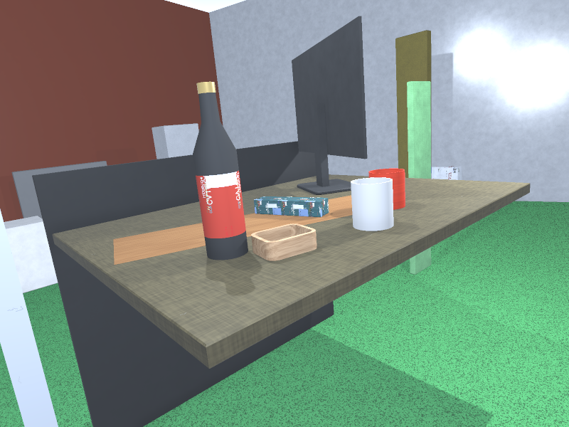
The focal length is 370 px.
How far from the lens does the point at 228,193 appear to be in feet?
2.096

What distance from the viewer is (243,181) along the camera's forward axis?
1377mm

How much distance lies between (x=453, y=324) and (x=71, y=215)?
1.530 meters

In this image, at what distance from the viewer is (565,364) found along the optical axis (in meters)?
1.324

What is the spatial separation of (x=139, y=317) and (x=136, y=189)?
400 millimetres

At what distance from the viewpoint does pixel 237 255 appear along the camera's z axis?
2.184 ft

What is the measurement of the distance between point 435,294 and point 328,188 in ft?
3.476

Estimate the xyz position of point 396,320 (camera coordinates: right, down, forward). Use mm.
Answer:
(512, 489, 1712)

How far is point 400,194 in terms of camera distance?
2.952 ft

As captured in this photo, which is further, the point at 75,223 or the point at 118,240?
the point at 75,223

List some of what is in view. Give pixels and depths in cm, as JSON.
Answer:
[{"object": "monitor", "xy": [337, 101], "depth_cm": 111.3}, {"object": "box", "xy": [291, 206], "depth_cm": 93.0}, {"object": "tray", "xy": [284, 245], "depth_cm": 63.4}, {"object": "mug", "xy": [372, 203], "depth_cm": 73.6}]

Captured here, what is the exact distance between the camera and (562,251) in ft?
7.616

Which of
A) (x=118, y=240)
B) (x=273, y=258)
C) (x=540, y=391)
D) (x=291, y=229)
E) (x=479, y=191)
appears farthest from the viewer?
(x=540, y=391)

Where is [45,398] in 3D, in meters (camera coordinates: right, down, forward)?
(-0.186, 0.144, 0.292)

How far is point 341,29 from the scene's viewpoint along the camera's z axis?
40.32 inches

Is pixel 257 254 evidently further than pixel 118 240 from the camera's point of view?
No

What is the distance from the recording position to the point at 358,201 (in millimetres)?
752

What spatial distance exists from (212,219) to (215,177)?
7.3cm
